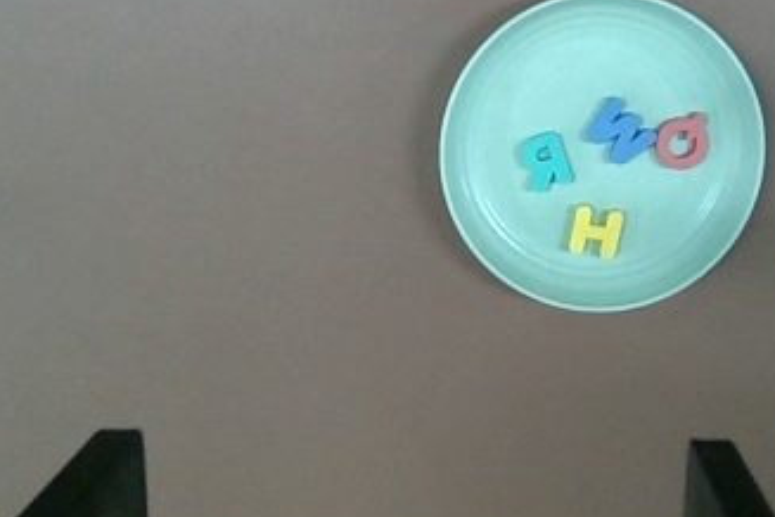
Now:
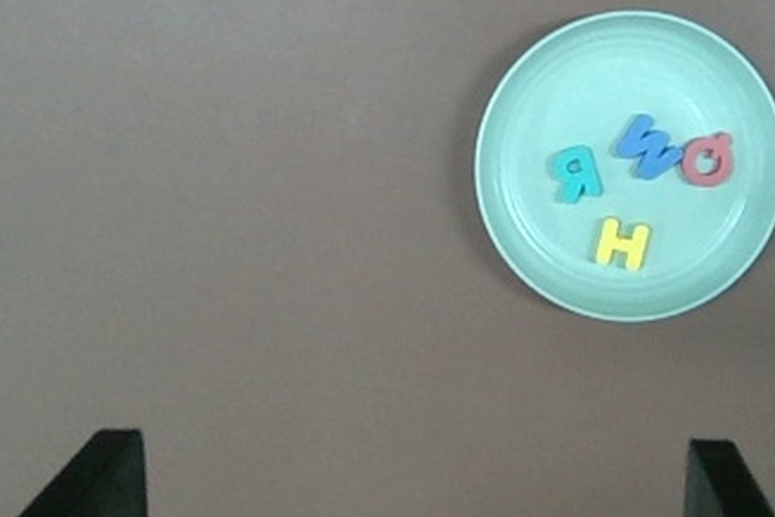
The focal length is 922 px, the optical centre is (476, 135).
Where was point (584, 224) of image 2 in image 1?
[556, 212]
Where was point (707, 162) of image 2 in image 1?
[682, 144]
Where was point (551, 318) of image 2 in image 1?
[525, 309]
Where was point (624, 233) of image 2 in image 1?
[598, 220]
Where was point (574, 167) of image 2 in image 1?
[544, 154]
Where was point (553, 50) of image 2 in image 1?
[517, 34]
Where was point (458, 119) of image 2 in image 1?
[421, 108]
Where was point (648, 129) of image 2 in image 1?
[619, 112]
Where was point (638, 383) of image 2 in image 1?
[617, 369]
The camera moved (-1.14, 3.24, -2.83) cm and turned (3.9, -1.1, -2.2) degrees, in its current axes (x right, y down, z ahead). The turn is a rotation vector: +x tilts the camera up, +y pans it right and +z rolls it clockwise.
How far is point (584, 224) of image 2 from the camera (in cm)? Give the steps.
In image 1: (556, 212)
Lens distortion: small
Without the rotation = (556, 212) rotated by (-3.9, 1.1, 2.2) degrees = (570, 279)
Shift in y = 279 - 224 = 55 px
Pixels from centre = 279 - 135 = 144 px
Depth = (focal length × move down - pixels from centre × move ahead) / shift = (922 × 3.24 - 144 × (-2.83)) / 55 = (2987.28 - (-407.52)) / 55 = 3394.8 / 55 = 61.7 cm
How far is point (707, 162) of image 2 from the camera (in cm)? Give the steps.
In image 1: (682, 144)
Lens distortion: small
Without the rotation = (682, 144) rotated by (-3.9, 1.1, 2.2) degrees = (700, 215)
Shift in y = 215 - 162 = 53 px
Pixels from centre = 215 - 135 = 80 px
Depth = (focal length × move down - pixels from centre × move ahead) / shift = (922 × 3.24 - 80 × (-2.83)) / 53 = (2987.28 - (-226.4)) / 53 = 3213.68 / 53 = 60.6 cm
